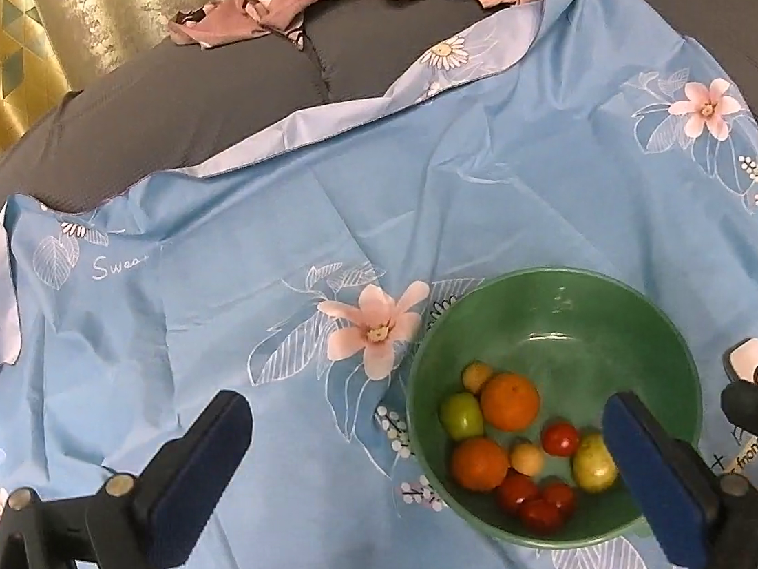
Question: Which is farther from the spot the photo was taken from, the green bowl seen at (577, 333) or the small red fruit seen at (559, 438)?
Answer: the green bowl

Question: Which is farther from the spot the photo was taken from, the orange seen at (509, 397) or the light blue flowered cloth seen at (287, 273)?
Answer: the light blue flowered cloth

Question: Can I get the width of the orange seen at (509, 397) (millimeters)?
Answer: ~45 mm

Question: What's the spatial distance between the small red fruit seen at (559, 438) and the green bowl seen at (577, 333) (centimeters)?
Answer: ~9.6 cm

